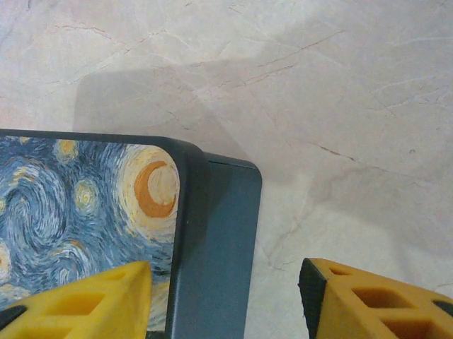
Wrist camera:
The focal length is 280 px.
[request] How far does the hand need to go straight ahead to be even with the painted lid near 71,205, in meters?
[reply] 0.028 m
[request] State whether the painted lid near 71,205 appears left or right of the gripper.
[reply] Left
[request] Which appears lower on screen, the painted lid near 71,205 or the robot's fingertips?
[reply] The robot's fingertips
